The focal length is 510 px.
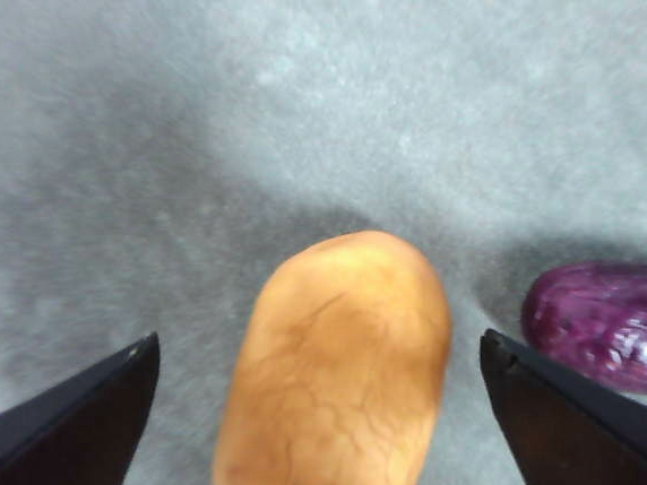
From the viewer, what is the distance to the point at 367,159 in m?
0.191

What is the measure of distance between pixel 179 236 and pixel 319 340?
0.086 meters

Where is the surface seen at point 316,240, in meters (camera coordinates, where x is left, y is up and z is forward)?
(0.003, 0.001, 0.187)

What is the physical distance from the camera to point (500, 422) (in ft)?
0.402

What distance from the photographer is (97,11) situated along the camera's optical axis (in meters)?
0.206

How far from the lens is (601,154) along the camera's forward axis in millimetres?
187

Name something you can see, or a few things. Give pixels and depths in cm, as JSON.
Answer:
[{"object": "eggplant", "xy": [604, 325], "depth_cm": 14.4}, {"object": "potato", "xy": [335, 380], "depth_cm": 12.4}]

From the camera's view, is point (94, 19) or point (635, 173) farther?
point (94, 19)

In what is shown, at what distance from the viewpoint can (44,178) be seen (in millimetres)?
196

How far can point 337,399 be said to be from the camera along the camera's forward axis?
12.4 centimetres

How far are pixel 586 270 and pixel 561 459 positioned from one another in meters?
0.073

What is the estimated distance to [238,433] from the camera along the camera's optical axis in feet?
0.411

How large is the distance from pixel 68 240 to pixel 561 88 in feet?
0.627

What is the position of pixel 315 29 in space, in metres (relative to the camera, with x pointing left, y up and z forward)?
(0.003, 0.083, 0.200)

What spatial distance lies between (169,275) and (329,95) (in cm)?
9.0

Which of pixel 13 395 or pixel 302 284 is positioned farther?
pixel 13 395

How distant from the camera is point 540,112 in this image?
0.191 metres

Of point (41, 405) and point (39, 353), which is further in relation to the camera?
point (39, 353)
